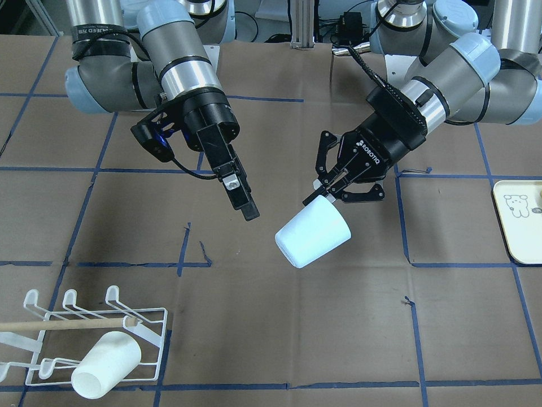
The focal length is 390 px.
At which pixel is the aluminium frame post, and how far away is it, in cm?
(302, 11), 109.2 cm
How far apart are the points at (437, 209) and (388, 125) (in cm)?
46.8
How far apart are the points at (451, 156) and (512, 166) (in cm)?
15.5
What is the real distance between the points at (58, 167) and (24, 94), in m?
0.29
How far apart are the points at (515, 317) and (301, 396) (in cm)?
46.5
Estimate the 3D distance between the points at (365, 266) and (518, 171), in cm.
48.1
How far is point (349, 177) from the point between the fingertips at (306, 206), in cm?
7.3
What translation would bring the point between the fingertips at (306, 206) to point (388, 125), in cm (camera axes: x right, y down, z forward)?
11.1, -10.7, -3.1
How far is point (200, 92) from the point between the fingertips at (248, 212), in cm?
17.2
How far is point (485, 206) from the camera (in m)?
0.95
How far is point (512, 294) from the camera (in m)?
0.84
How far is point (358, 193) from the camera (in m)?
0.54
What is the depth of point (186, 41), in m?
0.54
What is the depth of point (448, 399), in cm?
73.7
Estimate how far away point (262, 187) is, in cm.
94.6
